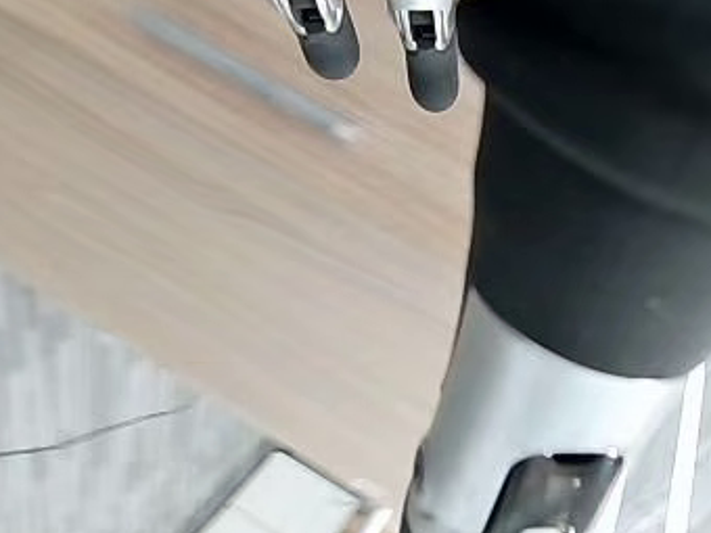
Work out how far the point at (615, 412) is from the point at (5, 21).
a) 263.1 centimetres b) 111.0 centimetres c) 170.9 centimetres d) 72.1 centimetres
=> d)
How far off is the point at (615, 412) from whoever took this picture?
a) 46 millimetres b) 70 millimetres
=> b)
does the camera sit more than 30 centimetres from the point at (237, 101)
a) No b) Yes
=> b)
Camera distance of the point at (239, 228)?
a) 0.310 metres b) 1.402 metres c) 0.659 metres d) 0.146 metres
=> c)
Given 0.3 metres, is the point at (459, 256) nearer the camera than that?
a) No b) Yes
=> a)
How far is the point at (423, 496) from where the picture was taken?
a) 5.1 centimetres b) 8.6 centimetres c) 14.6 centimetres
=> b)
